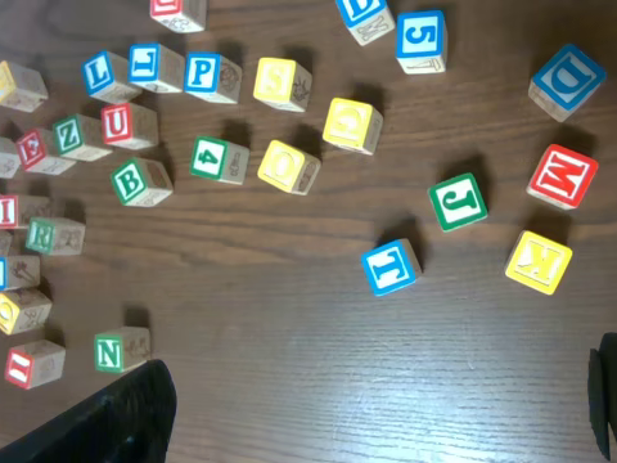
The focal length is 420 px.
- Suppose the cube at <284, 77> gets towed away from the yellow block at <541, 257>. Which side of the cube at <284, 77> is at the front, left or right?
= left
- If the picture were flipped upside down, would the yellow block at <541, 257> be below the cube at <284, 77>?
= no
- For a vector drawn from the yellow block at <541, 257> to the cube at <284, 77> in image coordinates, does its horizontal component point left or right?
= left
